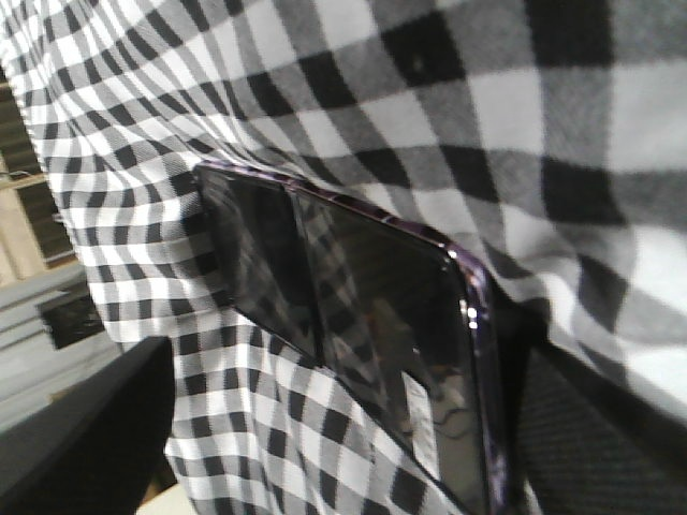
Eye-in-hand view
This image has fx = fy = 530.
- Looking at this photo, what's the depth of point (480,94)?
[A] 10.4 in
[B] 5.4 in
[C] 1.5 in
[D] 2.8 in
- [D]
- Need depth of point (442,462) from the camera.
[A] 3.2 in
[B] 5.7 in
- [B]
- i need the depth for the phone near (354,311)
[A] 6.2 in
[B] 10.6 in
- [A]
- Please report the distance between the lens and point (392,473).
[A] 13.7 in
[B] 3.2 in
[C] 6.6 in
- [C]
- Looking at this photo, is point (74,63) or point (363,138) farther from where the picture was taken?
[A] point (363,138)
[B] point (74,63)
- [B]
